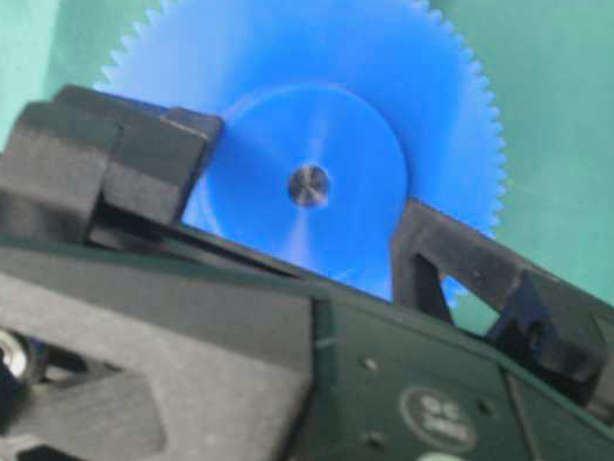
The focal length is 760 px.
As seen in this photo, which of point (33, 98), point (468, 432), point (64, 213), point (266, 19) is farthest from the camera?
point (33, 98)

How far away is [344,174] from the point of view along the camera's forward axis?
0.570 ft

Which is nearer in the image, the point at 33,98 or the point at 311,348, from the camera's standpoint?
the point at 311,348

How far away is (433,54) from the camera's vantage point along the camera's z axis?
0.172 m

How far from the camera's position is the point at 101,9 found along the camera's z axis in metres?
0.246

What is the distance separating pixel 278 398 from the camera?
90 millimetres

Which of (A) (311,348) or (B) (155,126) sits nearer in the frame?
(A) (311,348)

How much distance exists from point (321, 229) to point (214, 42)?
1.91 inches

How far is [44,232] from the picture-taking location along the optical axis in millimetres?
117

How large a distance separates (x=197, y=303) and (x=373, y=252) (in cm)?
8.6

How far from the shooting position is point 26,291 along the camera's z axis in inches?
3.61

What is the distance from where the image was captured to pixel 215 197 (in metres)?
0.172

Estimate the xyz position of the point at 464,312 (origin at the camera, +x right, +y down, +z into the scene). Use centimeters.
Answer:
(6.0, 3.1, 28.6)

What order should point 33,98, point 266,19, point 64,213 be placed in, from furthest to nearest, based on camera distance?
point 33,98
point 266,19
point 64,213

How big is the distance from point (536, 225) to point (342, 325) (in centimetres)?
20.0

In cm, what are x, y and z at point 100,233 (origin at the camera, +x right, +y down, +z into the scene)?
(-3.5, 0.0, 12.8)

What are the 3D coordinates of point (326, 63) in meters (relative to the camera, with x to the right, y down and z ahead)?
(0.004, -0.038, 0.172)

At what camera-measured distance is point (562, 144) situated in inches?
10.93

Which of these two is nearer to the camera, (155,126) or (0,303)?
(0,303)

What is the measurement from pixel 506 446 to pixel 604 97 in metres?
0.219

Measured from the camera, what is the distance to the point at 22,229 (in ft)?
0.384

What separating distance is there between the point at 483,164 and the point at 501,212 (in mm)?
107

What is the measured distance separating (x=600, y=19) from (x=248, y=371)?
0.232 metres
